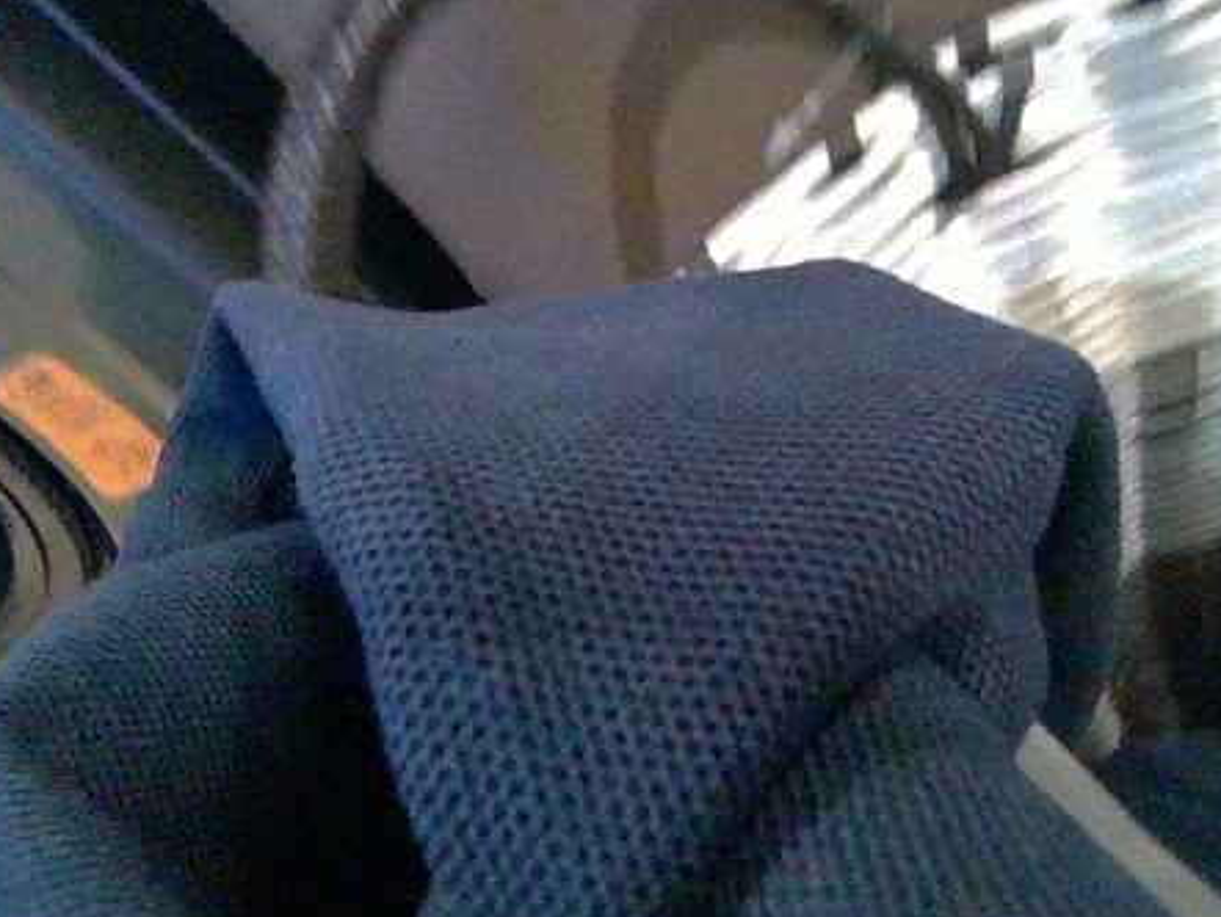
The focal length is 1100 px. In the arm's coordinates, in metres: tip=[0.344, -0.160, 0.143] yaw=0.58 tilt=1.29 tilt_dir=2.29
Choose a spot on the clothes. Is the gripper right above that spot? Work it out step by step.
Clothes: at (675, 609)
Spot straight below the gripper: (758, 588)
Gap right in the picture ≈ 0.009 m (measured parallel to the ground, though from here the point appears left of the landing spot)
Gap up in the picture ≈ -0.021 m
Picture right, in the arm's axes = (cos(yaw), sin(yaw)) = (cos(0.58), sin(0.58)) = (0.836, 0.548)
Picture up, in the arm's axes = (-sin(yaw), cos(yaw)) = (-0.548, 0.836)
Move = gap right × picture right + gap up × picture up = 0.009 × (0.836, 0.548) + (-0.021) × (-0.548, 0.836) = (0.019, -0.013) m
New position = tip + move = (0.344, -0.160) + (0.019, -0.013) = (0.363, -0.173) m
Length of the move = √(0.019² + (-0.013)²) = 0.023 m
Lined up (within 0.02 m)? 0.023 ≥ 0.02, so no
